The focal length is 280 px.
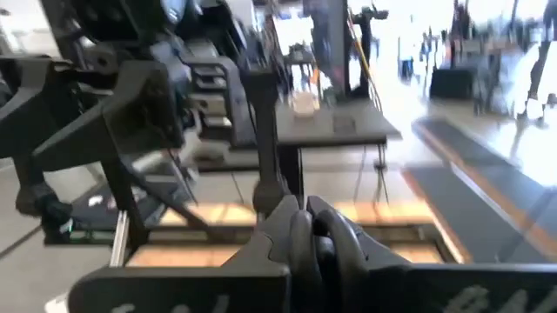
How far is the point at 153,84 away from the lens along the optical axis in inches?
7.02

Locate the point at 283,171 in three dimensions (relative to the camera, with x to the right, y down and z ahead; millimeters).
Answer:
(26, 50, 1020)

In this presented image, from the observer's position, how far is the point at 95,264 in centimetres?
178.8

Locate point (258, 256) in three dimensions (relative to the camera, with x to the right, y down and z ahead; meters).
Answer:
(-0.004, 0.021, 0.061)

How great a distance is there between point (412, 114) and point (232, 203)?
411.8 centimetres

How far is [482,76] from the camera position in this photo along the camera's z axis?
13.882ft

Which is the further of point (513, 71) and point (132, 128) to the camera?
point (513, 71)

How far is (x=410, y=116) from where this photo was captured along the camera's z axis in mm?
4180

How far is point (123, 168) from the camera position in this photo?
2.053ft

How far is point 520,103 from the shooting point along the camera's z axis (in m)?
3.809

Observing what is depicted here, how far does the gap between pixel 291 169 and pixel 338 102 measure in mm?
506

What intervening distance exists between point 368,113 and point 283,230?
116.3 centimetres

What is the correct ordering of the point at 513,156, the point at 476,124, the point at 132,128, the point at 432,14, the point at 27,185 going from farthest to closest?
the point at 432,14, the point at 476,124, the point at 513,156, the point at 27,185, the point at 132,128

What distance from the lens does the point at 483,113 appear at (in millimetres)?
4061

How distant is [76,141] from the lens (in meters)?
0.147

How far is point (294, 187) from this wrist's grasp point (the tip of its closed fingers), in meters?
0.949

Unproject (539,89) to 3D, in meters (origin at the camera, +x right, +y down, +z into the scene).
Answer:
(3.375, -0.871, 3.560)

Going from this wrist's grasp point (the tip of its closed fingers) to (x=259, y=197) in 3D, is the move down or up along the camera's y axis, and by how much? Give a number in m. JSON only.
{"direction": "down", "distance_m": 0.071}

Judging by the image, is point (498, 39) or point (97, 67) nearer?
point (97, 67)

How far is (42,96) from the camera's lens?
0.593 ft

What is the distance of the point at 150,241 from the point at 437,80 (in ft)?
16.989

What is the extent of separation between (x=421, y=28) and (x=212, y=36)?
5078mm

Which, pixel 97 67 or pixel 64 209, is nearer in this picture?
pixel 97 67

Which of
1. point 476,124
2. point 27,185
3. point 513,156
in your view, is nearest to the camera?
point 27,185

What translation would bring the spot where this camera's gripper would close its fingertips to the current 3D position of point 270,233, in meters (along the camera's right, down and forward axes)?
(-0.012, 0.001, -0.037)

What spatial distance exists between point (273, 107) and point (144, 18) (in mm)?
392

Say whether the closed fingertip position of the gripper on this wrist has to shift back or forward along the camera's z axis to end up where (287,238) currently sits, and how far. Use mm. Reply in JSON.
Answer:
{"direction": "back", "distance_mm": 39}
